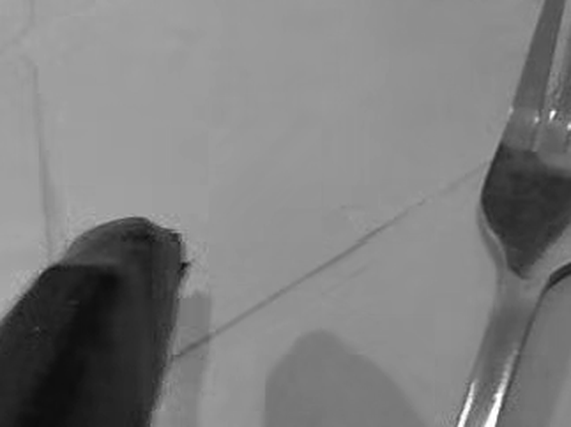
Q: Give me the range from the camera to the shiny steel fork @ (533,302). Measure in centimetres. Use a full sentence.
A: The distance from the camera to the shiny steel fork @ (533,302) is 10.3 cm.
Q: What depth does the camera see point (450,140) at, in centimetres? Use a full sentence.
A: From the lens, point (450,140) is about 12.2 cm away.
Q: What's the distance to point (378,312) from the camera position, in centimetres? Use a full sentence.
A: The z-distance from the camera to point (378,312) is 11.0 cm.
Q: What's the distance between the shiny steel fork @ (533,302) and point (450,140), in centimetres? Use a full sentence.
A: A string stretched from the shiny steel fork @ (533,302) to point (450,140) would measure 3.3 cm.
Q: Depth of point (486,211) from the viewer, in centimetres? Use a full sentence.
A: Point (486,211) is at a depth of 11.1 cm.
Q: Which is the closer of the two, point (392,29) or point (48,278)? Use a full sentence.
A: Weighing point (392,29) against point (48,278) for camera distance, the nearer is point (48,278).
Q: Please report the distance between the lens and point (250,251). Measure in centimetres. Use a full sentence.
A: The z-distance from the camera to point (250,251) is 12.4 cm.
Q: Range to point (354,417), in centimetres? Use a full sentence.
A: In camera coordinates, point (354,417) has a depth of 10.3 cm.
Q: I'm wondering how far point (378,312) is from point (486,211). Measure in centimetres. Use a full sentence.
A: The direct distance between point (486,211) and point (378,312) works out to 2.3 cm.
